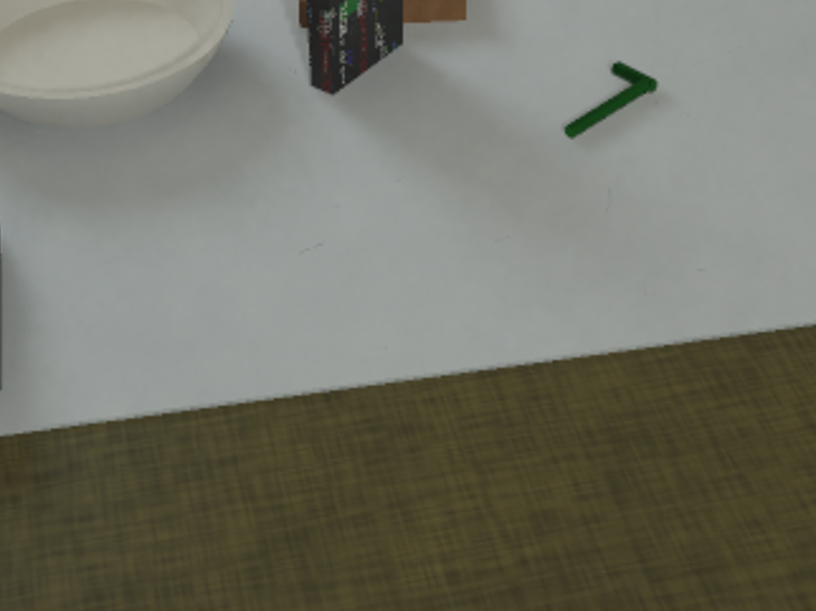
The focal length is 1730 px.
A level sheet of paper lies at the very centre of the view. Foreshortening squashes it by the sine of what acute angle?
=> About 41 deg
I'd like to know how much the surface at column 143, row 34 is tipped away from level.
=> About 0 deg
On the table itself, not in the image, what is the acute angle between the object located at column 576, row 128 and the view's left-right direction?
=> About 45 deg
